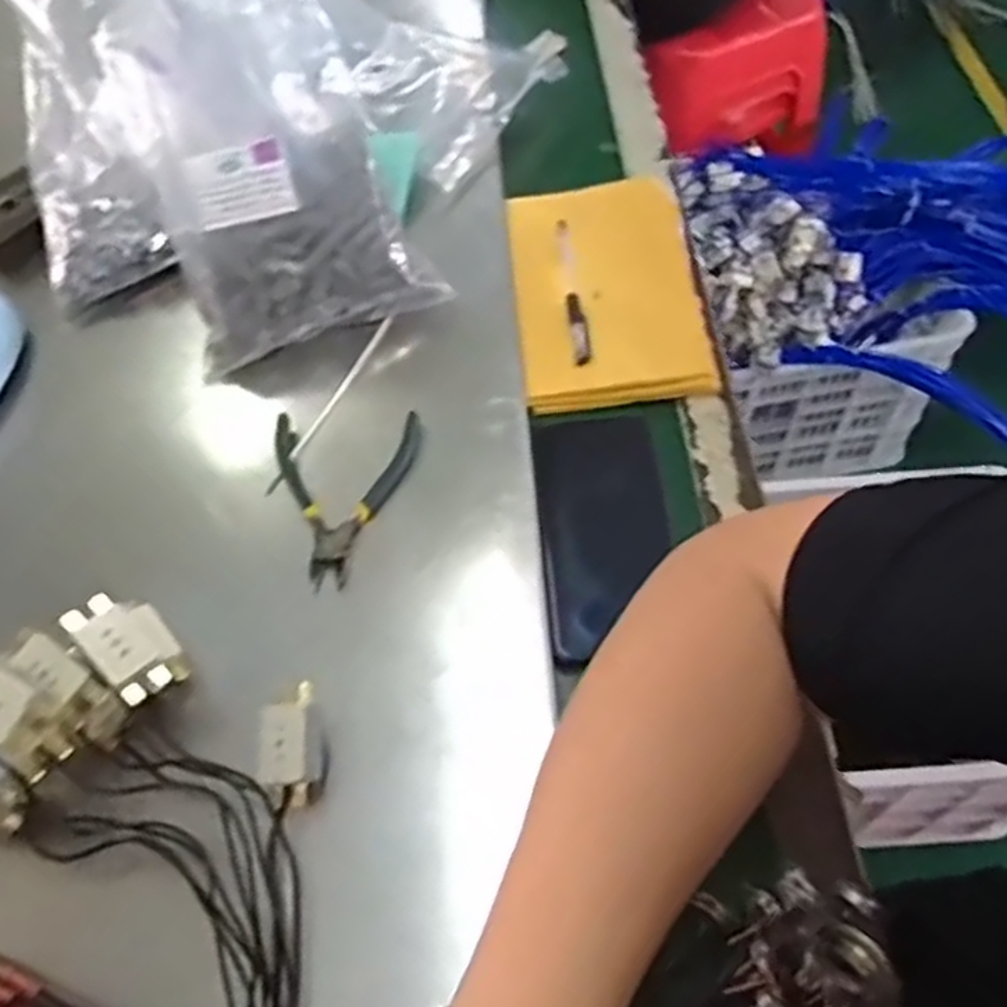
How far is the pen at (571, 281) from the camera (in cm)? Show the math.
Edges: (560, 219), (585, 365)
Real size across the line of sight ≈ 10.6 cm
Apparent size = √((585 − 560)² + (365 − 219)²) = 148 px
Focal length ≈ 890 px
Depth = focal length × real size / apparent size = 890 × 10.6 / 148 = 63.7 cm
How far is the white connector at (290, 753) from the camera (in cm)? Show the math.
Edges: (301, 681), (297, 808)
Real size across the line of sight ≈ 6.4 cm
Apparent size = √((301 − 297)² + (808 − 681)²) = 127 px
Depth = focal length × real size / apparent size = 890 × 6.4 / 127 = 44.9 cm
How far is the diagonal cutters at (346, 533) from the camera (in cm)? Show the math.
Edges: (415, 411), (316, 590)
Real size across the line of sight ≈ 12.3 cm
Apparent size = √((415 − 316)² + (590 − 411)²) = 205 px
Depth = focal length × real size / apparent size = 890 × 12.3 / 205 = 53.4 cm
